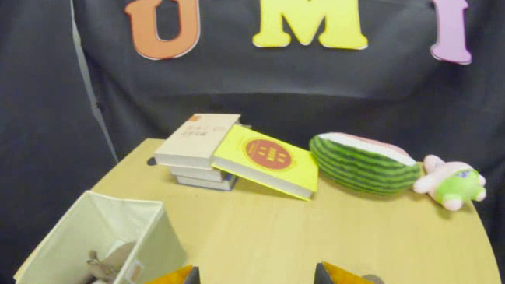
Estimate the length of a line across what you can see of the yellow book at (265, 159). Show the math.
Actual size ≈ 28.1 cm
Endpoints: (220, 143), (317, 179)
Size in pixels = √((317 - 220)² + (179 - 143)²) = 103 px
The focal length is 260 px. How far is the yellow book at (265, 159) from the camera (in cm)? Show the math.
Distance = focal length · actual size / size in pixels = 260 · 28.1 / 103 = 70.9 cm
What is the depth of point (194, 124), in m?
0.832
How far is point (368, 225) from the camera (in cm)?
55.7
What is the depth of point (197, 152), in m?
0.645
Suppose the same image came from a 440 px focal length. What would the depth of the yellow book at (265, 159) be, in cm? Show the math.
Distance = focal length · actual size / size in pixels = 440 · 28.1 / 103 = 120.0 cm
